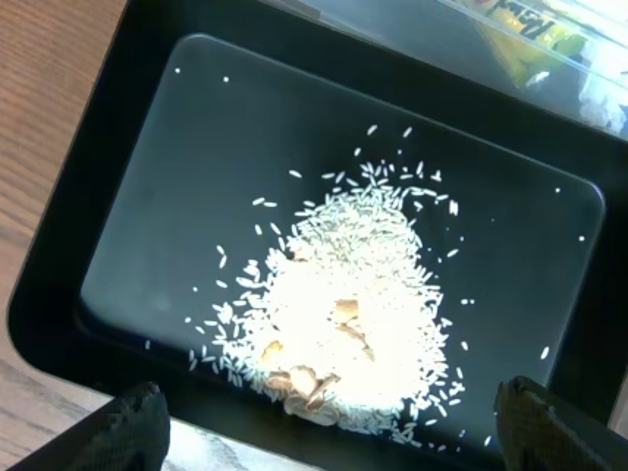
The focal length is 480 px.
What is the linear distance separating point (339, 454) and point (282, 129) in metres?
0.16

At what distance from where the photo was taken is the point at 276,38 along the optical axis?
0.23 meters

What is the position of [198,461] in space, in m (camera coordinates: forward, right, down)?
(0.247, -0.059, 0.117)

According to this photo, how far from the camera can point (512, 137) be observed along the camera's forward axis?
0.24 meters

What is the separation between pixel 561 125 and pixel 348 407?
172 mm

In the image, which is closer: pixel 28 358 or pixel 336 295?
pixel 28 358

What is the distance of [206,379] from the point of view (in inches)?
9.61

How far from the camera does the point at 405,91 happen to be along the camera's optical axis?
0.24 meters

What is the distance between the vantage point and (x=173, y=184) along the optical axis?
0.25 meters

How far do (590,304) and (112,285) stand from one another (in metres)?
0.25

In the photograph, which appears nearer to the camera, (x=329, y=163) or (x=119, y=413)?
(x=119, y=413)

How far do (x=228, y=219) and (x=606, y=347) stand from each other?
7.84 inches

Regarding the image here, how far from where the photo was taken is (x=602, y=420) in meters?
0.22

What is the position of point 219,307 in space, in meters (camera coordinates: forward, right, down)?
(0.245, -0.048, 0.037)

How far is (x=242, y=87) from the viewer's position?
9.80 inches

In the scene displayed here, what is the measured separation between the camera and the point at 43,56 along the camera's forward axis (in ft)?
0.82

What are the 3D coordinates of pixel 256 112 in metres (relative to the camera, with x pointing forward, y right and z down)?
(0.249, -0.030, -0.064)

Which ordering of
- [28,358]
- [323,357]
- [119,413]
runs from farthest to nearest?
[323,357] > [28,358] > [119,413]

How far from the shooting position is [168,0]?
0.727ft

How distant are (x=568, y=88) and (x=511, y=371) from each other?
0.15 meters

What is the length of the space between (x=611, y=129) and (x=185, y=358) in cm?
24.1

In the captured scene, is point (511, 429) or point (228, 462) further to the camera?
point (228, 462)

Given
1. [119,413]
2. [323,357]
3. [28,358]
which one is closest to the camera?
[119,413]
